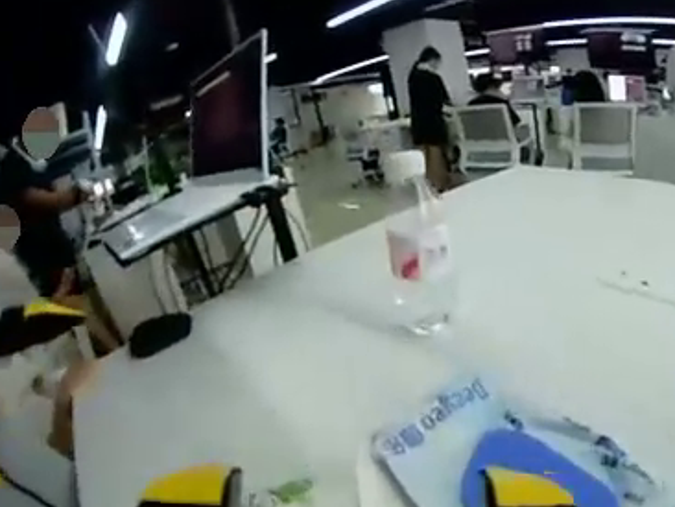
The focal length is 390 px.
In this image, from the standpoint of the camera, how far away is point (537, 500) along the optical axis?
2.92 inches

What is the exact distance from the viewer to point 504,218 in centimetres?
64.3

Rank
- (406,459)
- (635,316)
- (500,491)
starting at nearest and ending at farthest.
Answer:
1. (500,491)
2. (406,459)
3. (635,316)

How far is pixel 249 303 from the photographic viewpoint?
1.773 ft

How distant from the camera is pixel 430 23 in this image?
5.11m

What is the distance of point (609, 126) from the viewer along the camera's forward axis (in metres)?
2.00

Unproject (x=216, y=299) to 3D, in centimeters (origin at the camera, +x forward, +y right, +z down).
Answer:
(58.8, -19.1, 7.0)

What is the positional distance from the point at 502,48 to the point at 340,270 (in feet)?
11.29

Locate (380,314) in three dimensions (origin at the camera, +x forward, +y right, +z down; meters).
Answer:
(0.432, 0.049, 0.069)

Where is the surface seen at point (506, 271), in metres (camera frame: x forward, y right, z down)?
(0.455, 0.212, 0.019)

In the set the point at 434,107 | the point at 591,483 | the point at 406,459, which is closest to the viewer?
the point at 591,483

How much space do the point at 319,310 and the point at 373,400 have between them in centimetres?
18.7

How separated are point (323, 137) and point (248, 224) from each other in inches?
154.98

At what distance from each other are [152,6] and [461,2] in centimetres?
431.2

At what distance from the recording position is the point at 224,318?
1.693ft

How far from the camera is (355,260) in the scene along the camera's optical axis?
1.964 feet

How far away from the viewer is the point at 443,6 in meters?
4.82

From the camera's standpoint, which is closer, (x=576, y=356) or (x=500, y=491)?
(x=500, y=491)

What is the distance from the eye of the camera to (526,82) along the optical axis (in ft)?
9.79

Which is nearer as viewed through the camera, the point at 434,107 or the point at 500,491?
the point at 500,491

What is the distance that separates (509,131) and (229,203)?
2.53 metres

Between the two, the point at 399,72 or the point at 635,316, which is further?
the point at 399,72

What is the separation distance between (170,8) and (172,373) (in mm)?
3977
